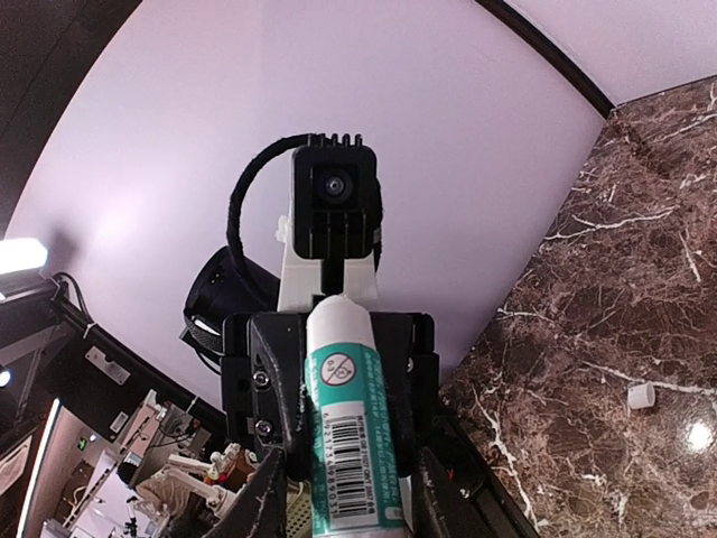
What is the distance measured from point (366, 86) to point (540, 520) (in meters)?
0.703

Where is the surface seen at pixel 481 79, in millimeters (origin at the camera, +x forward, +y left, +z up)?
(662, -262, 375)

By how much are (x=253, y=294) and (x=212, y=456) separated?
1.097 m

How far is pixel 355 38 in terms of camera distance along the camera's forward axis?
631 mm

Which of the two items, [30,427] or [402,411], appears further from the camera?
[30,427]

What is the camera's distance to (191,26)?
593 mm

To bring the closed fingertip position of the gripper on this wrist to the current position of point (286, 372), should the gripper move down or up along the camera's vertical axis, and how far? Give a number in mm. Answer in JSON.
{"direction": "up", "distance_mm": 20}

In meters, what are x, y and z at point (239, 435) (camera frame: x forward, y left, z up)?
(0.168, 0.052, -0.080)

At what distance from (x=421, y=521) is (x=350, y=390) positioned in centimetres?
3.9

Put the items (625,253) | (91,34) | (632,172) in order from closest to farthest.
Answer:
(625,253)
(632,172)
(91,34)

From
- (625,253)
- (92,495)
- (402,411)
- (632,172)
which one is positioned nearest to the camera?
(402,411)

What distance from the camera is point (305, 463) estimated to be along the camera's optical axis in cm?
8.9

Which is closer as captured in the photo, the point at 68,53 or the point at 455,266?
the point at 455,266

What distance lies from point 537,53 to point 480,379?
678mm

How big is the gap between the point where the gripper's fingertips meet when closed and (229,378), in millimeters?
89

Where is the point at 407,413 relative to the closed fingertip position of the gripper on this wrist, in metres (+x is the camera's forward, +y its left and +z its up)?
(0.008, -0.016, 0.012)

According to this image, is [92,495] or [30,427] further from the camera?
[30,427]

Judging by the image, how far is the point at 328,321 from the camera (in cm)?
11.3

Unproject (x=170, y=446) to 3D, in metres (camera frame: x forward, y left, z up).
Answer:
(0.869, 0.469, -0.467)

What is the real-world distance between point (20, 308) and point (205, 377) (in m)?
0.373

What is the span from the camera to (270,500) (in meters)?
0.070

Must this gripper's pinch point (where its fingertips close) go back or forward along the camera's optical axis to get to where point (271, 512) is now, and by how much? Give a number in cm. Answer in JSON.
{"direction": "back", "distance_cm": 2.4}

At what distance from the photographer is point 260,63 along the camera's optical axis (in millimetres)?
619

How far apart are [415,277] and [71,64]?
8.774 ft

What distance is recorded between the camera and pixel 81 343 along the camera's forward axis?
0.731 meters

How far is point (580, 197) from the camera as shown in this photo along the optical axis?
1.983ft

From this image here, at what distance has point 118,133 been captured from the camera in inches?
23.80
